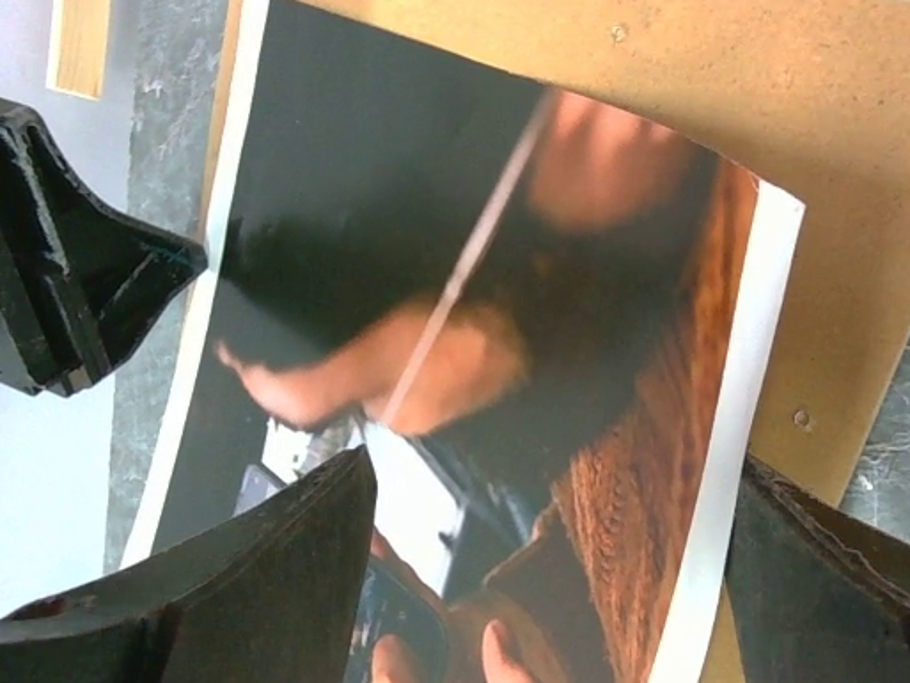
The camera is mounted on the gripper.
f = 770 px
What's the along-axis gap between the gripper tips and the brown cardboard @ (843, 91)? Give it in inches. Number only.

2.9

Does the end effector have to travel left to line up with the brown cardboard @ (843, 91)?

nope

